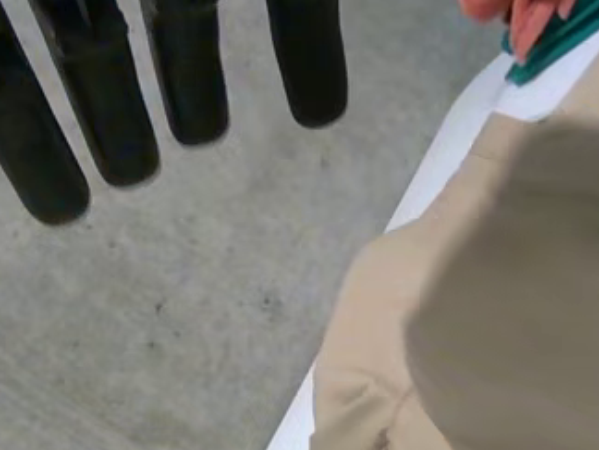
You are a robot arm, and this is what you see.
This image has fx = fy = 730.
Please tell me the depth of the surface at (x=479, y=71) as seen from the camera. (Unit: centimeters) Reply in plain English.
The distance from the camera to the surface at (x=479, y=71) is 106.8 cm.

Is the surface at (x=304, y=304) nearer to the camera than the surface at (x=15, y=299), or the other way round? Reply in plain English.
Of the surface at (x=15, y=299) and the surface at (x=304, y=304), the one in front from the camera's view is the surface at (x=15, y=299).

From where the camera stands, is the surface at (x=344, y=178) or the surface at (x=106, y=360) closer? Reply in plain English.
The nearer to the camera, of the surface at (x=344, y=178) and the surface at (x=106, y=360), is the surface at (x=106, y=360).

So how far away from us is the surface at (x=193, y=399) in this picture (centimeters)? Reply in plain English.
The surface at (x=193, y=399) sits 70.2 cm from the camera.

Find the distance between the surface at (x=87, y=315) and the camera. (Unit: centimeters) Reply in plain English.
Judging by eye, the surface at (x=87, y=315) is 69.3 cm from the camera.

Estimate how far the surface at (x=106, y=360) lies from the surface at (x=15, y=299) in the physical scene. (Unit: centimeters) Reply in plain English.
The distance separating the surface at (x=15, y=299) and the surface at (x=106, y=360) is roughly 10.0 cm.

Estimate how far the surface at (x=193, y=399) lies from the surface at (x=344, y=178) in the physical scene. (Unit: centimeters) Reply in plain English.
Going straight from the surface at (x=344, y=178) to the surface at (x=193, y=399) covers 33.4 cm.

